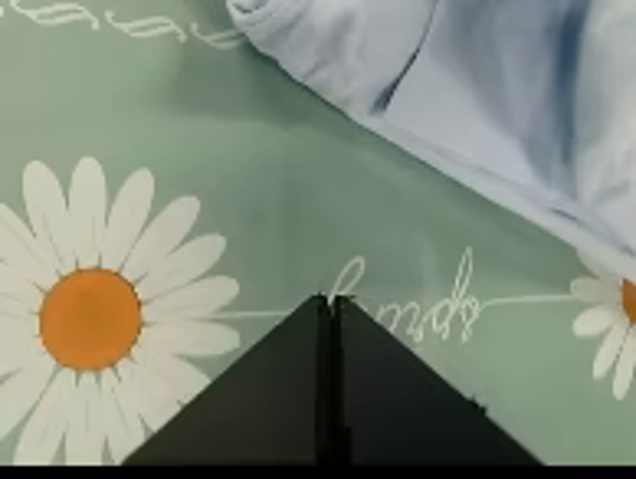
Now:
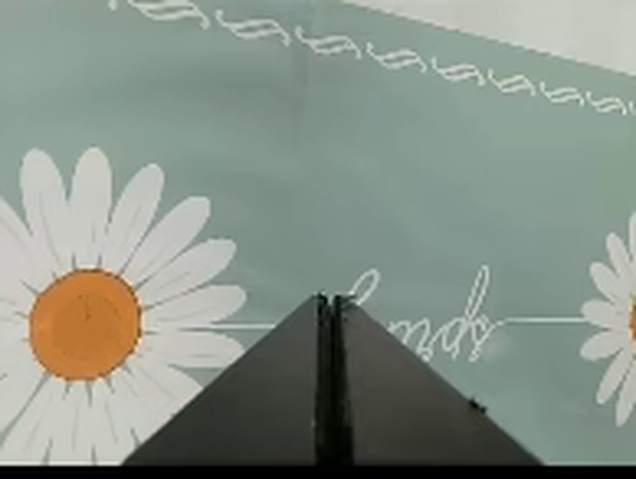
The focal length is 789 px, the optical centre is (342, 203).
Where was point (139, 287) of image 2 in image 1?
[137, 282]
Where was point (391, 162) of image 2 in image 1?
[370, 156]
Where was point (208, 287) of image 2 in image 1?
[202, 280]
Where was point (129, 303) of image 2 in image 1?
[130, 298]
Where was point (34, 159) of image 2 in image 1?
[34, 169]
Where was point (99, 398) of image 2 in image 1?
[108, 388]
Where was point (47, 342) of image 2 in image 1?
[56, 337]
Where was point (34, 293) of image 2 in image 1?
[42, 292]
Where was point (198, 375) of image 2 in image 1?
[199, 363]
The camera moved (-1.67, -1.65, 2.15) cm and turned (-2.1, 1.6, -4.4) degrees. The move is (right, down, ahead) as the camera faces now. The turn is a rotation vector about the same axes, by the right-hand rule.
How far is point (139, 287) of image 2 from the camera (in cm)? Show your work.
In image 1: (137, 282)
Lens distortion: small
With the camera's turn undone = (137, 282) rotated by (2.1, -1.6, 4.4) degrees = (110, 237)
Parallax in y = 237 - 287 = -50 px
Pixels from centre = 237 - 203 = 34 px
Depth = (focal length × move down - pixels from centre × move ahead) / parallax = (789 × (-1.65) - 34 × 2.15) / (-50) = (-1301.85 - 73.1) / (-50) = -1374.95 / (-50) = 27.5 cm
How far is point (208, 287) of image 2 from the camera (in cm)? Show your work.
In image 1: (202, 280)
Lens distortion: small
With the camera's turn undone = (202, 280) rotated by (2.1, -1.6, 4.4) degrees = (175, 239)
Parallax in y = 239 - 287 = -48 px
Pixels from centre = 239 - 203 = 36 px
Depth = (focal length × move down - pixels from centre × move ahead) / parallax = (789 × (-1.65) - 36 × 2.15) / (-48) = (-1301.85 - 77.4) / (-48) = -1379.25 / (-48) = 28.7 cm
